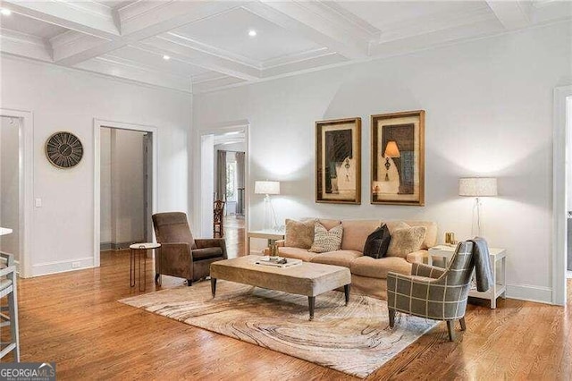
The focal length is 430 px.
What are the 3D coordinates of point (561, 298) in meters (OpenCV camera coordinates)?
(2.97, 1.16, 4.65)

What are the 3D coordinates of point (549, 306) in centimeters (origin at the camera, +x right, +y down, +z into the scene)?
(282, 124, 463)

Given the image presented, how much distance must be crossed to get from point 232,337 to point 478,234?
3.18m

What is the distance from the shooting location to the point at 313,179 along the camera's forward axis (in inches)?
261

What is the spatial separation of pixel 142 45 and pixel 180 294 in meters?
3.32

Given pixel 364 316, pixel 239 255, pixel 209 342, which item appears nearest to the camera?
pixel 209 342

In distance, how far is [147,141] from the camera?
782 cm

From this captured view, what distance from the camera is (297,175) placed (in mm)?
6840

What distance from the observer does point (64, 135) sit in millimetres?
6387

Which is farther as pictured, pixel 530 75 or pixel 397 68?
pixel 397 68

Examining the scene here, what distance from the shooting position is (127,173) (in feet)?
28.7

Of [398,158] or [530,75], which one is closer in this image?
[530,75]

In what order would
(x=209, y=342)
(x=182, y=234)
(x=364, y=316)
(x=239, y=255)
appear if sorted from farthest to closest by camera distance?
(x=239, y=255)
(x=182, y=234)
(x=364, y=316)
(x=209, y=342)

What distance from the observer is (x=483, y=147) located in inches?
201

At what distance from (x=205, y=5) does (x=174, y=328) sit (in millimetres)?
3061

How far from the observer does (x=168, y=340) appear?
3.65 metres

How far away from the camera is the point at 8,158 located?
647cm

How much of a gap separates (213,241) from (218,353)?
2.66m

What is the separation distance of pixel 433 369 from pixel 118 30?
4.80 m

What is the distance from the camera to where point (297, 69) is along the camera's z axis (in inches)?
261

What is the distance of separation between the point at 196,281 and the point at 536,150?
434 centimetres

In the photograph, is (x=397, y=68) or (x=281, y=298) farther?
(x=397, y=68)

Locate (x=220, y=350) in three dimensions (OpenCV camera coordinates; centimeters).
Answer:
(-52, 127, 344)
